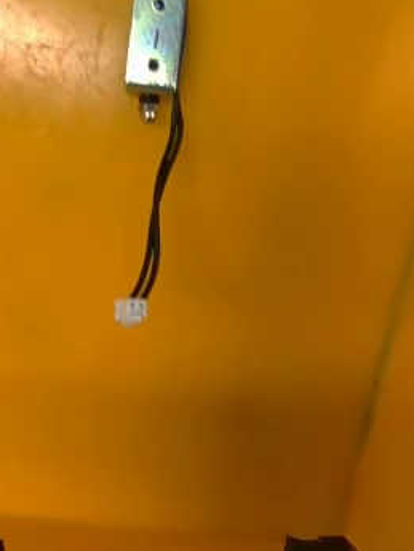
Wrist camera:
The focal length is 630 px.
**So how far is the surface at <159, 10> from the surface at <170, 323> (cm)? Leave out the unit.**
9.4

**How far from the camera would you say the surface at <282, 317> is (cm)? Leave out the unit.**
20.7

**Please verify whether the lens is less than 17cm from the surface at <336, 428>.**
No

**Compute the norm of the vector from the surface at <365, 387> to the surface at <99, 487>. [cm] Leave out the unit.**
9.7

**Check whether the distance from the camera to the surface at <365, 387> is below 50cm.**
Yes

